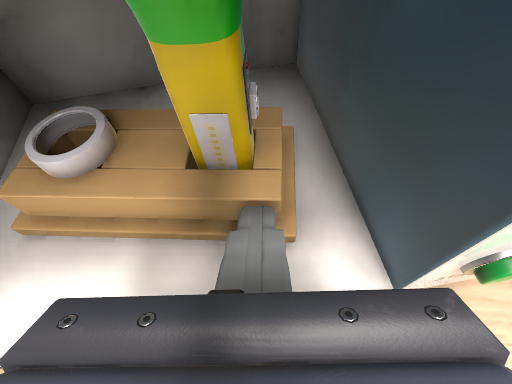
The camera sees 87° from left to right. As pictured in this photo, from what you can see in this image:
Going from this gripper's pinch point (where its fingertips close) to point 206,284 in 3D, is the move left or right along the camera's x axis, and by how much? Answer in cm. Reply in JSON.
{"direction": "left", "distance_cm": 3.2}

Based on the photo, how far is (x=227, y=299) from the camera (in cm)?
7.3

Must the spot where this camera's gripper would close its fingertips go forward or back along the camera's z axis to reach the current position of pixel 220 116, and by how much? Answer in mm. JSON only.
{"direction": "back", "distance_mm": 28}

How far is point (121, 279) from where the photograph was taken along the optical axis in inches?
6.88

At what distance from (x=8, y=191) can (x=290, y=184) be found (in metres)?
0.183

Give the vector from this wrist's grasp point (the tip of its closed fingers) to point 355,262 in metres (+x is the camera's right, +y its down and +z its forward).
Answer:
(0.062, 0.028, 0.008)

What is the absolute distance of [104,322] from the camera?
0.068 metres

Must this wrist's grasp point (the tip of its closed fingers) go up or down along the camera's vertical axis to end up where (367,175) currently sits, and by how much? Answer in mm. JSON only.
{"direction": "up", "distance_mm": 28}

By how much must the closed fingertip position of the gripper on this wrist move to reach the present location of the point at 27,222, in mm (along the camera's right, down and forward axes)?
(-162, 4, 26)

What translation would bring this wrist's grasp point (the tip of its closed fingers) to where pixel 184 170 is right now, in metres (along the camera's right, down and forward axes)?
(-0.046, -0.031, 0.006)

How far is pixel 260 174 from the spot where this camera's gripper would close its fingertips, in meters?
0.028

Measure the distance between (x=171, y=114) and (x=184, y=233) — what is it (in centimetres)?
8.9

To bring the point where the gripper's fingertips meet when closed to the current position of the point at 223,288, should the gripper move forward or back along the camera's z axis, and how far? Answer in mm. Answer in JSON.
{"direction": "back", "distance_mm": 68}

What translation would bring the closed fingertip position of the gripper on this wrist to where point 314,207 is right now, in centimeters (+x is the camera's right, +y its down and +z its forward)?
(4.1, -0.6, 3.1)

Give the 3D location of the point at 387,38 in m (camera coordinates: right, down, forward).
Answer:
(0.062, -0.072, 0.126)

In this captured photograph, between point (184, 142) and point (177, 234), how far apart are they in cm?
6.2

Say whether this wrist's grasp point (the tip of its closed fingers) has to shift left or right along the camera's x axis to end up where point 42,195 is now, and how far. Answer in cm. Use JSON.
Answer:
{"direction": "left", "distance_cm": 13.4}

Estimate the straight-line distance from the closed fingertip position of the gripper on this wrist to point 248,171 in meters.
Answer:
0.031

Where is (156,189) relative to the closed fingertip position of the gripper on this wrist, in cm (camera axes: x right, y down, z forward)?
(-6.2, -1.9, 0.0)

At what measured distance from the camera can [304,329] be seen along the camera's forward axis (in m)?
0.063
